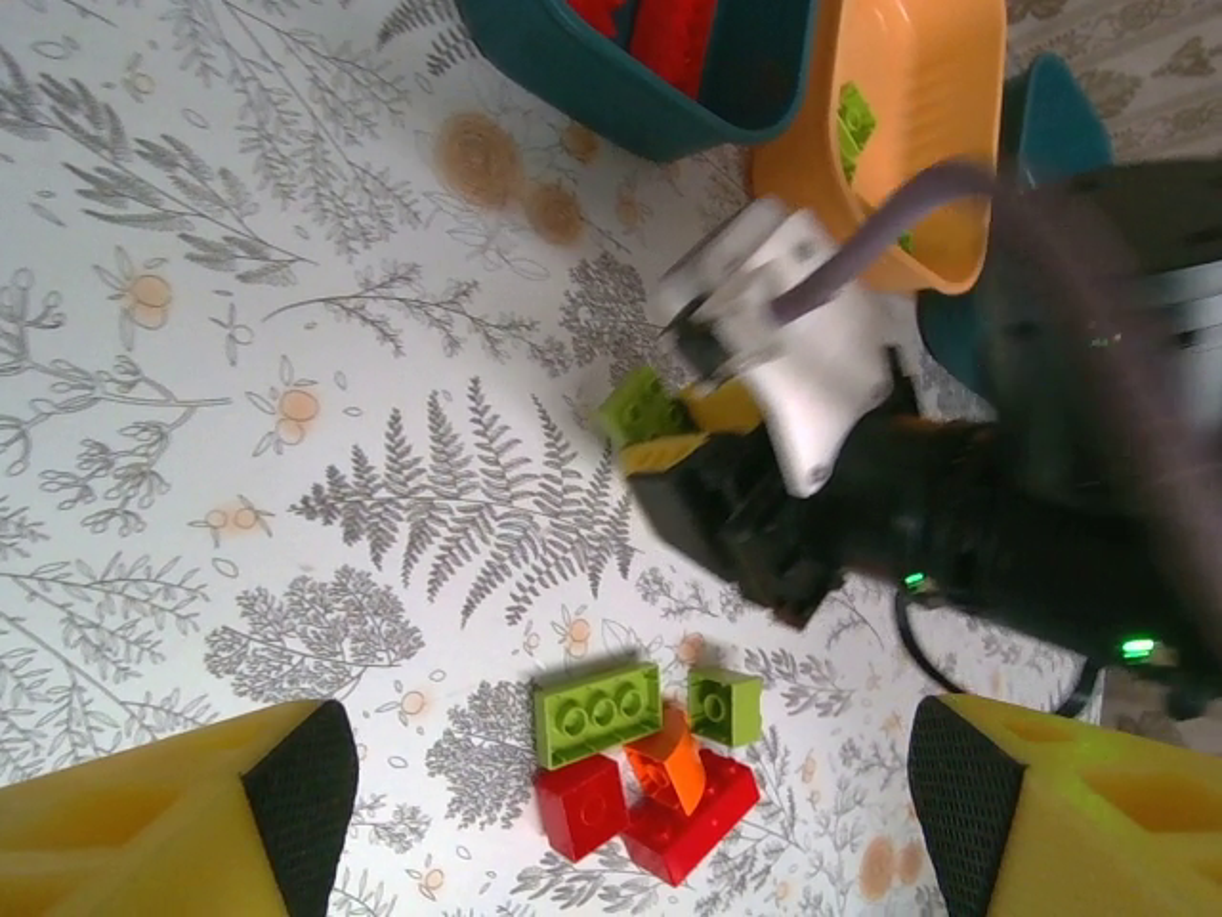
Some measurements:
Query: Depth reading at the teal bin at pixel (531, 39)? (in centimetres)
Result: 29.0 centimetres
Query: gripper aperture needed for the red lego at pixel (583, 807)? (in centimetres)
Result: 3.6 centimetres
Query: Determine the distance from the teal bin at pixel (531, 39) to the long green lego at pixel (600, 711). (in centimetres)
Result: 28.5 centimetres
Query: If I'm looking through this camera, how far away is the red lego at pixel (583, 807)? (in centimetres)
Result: 31.0 centimetres
